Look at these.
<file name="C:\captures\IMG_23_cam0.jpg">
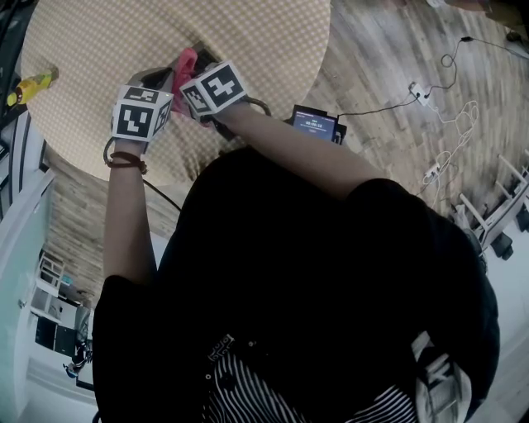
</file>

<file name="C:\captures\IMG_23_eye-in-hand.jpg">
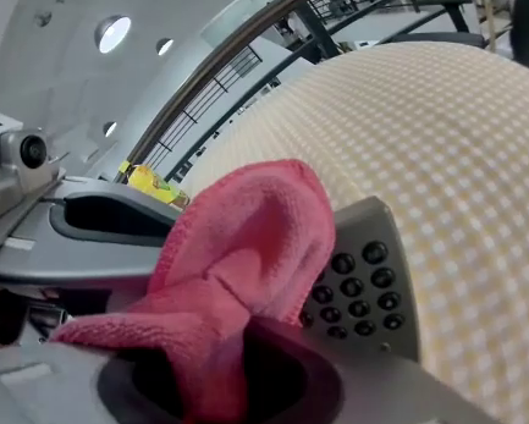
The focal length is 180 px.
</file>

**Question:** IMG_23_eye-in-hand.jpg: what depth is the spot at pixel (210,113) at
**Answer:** 21.2 ft

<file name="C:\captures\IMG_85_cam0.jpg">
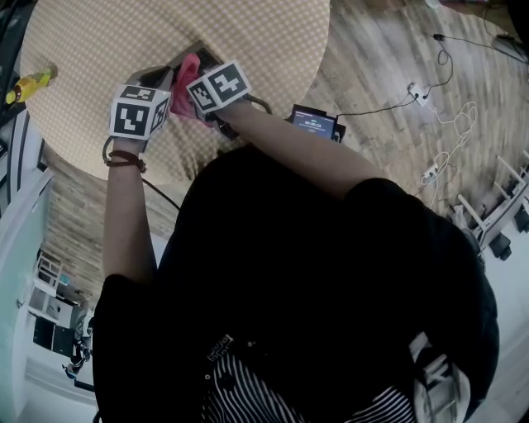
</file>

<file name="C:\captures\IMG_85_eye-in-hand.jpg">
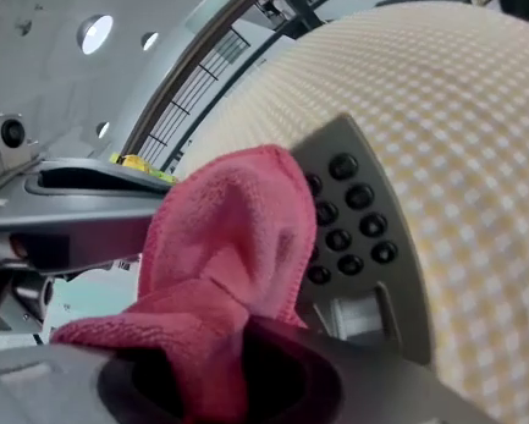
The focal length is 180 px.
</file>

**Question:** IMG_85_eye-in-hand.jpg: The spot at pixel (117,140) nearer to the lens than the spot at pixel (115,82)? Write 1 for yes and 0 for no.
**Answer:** 0

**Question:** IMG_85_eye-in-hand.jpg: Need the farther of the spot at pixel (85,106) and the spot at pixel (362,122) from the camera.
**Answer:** the spot at pixel (85,106)

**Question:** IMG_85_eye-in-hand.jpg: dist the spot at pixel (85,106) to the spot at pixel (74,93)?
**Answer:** 2.1 ft

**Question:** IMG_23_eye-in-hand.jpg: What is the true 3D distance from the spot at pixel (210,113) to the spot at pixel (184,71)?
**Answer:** 6.1 ft

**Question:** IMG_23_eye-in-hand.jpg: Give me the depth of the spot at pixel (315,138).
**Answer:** 1.1 ft

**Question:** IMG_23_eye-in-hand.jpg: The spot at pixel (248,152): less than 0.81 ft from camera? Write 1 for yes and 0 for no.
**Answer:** 0

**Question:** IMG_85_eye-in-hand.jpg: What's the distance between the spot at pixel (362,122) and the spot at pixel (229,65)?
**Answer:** 24.9 ft

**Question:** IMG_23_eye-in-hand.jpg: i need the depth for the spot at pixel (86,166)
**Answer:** 11.9 ft

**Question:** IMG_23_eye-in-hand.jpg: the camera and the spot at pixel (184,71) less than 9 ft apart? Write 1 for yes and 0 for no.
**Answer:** 0

